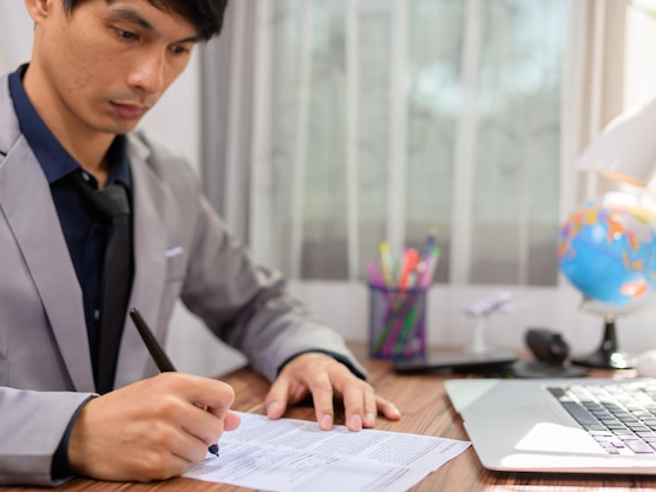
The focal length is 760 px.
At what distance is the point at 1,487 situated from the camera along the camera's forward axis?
2.15ft

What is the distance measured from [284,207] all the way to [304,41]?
344mm

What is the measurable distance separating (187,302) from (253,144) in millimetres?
441

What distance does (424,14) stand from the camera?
154cm

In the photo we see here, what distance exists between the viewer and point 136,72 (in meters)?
0.99

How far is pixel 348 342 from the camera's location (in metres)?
1.50

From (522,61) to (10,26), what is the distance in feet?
3.06

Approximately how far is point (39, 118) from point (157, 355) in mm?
413

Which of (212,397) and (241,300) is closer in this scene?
(212,397)

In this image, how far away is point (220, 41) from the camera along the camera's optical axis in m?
1.65

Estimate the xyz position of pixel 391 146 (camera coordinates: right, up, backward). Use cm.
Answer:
(13, 20, -155)

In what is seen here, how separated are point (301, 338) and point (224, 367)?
609 millimetres

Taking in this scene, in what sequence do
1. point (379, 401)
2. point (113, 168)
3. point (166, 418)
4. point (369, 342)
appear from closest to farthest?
1. point (166, 418)
2. point (379, 401)
3. point (113, 168)
4. point (369, 342)

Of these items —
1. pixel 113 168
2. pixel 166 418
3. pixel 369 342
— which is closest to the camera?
pixel 166 418

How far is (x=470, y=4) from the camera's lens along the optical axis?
4.91 ft

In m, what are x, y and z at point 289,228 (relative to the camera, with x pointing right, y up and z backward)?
(-0.08, 0.04, -1.62)

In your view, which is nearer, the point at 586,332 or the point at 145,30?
the point at 145,30

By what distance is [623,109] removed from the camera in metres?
1.43

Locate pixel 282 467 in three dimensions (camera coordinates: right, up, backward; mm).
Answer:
(-42, -204, -700)

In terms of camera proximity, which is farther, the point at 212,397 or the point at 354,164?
the point at 354,164

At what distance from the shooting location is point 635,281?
1.21 meters

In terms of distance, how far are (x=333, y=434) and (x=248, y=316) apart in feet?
1.56

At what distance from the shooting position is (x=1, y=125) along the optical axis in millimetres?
959
